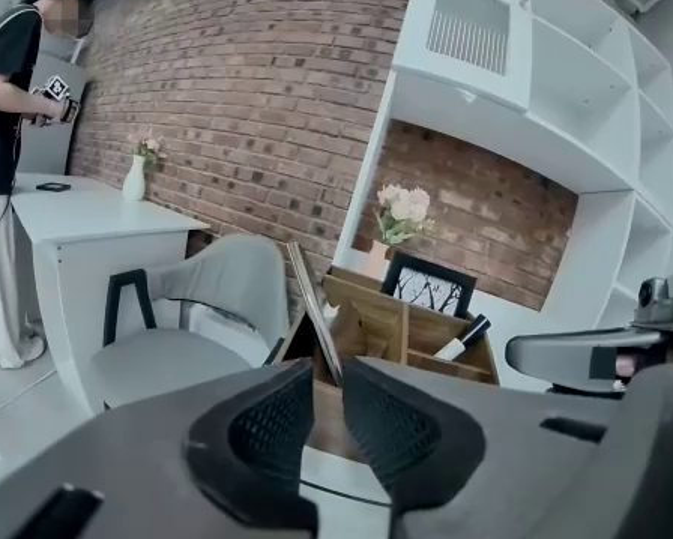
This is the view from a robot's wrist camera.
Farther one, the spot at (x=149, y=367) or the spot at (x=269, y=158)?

The spot at (x=269, y=158)

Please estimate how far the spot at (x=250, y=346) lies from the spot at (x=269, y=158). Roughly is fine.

75cm

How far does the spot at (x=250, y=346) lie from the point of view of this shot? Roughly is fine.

88cm

